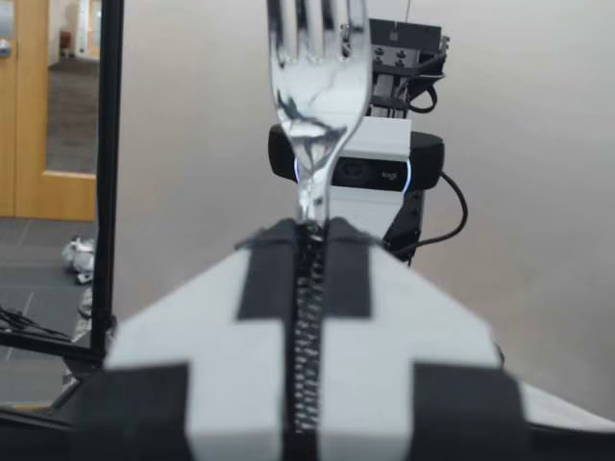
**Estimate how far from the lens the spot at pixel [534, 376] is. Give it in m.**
0.860 meters from the camera.

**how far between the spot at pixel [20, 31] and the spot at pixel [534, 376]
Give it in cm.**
Looks like 319.0 centimeters.

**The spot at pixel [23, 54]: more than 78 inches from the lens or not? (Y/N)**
Y

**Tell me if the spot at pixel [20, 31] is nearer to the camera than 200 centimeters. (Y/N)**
N

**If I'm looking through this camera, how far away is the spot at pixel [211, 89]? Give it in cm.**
75.0 centimeters, roughly.

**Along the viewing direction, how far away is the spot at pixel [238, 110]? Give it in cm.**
It's roughly 76.3 centimeters from the lens.

